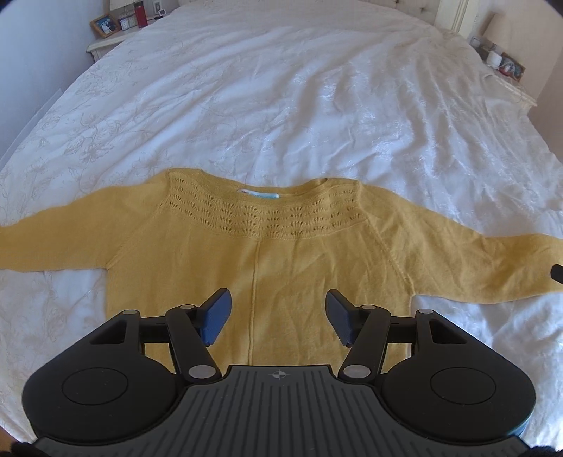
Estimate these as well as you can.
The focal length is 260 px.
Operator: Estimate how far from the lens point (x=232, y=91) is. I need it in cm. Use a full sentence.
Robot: The estimated depth of point (x=232, y=91) from the camera is 49.4 centimetres.
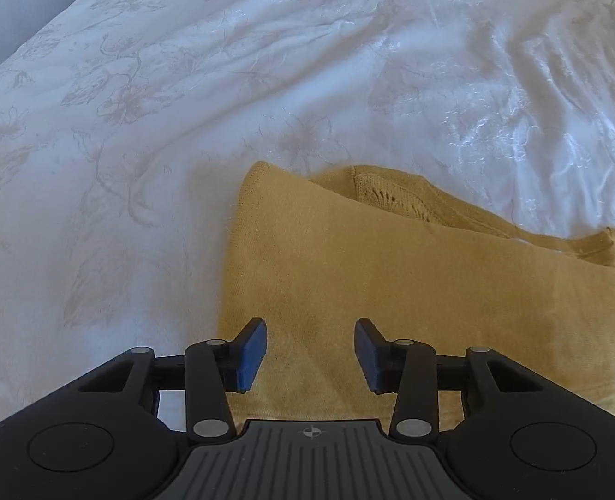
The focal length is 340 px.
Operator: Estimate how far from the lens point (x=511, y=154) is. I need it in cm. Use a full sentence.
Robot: The estimated depth of point (x=511, y=154) from the camera is 25.2 centimetres.
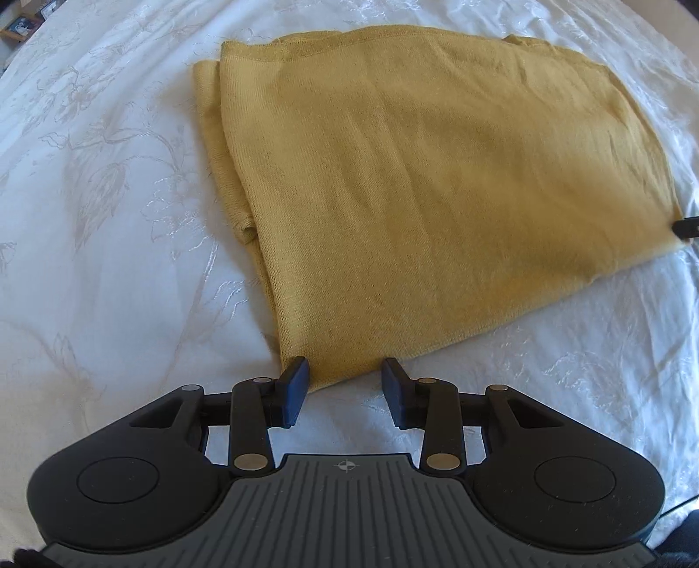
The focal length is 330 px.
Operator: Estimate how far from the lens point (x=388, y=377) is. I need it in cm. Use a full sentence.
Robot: The estimated depth of point (x=388, y=377) from the camera is 12.3 centimetres.
